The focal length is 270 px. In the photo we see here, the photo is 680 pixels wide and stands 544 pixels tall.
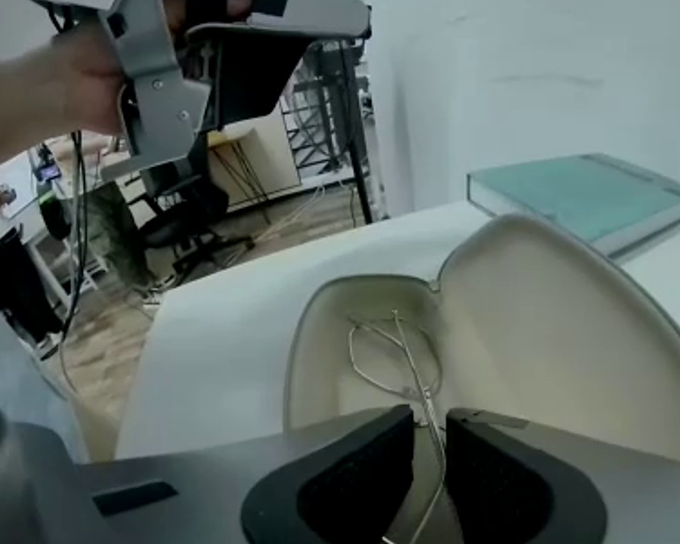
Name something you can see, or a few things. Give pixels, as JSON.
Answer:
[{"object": "thin wire glasses", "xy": [390, 352]}]

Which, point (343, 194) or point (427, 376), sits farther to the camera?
point (343, 194)

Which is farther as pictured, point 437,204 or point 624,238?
point 437,204

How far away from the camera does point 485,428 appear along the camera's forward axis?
7.2cm

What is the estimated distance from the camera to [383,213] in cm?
193.7

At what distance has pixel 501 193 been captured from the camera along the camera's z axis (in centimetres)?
22.6

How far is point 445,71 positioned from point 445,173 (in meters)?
0.318

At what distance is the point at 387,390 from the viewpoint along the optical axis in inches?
5.56

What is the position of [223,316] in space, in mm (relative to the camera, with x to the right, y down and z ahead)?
(-97, 36, 233)

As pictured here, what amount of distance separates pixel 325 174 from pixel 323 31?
2615mm

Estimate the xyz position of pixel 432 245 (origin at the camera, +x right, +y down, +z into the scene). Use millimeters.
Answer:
(80, -24, 231)

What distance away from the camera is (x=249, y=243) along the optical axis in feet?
6.500

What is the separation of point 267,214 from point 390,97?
1.574 meters

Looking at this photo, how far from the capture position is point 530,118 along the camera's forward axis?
389 millimetres

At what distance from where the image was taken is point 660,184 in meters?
0.165

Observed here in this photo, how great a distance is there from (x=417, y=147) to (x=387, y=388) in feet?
3.433

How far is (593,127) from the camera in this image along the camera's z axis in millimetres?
262

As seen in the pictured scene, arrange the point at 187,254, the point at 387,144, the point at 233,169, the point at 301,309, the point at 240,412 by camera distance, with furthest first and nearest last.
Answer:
the point at 233,169, the point at 187,254, the point at 387,144, the point at 301,309, the point at 240,412
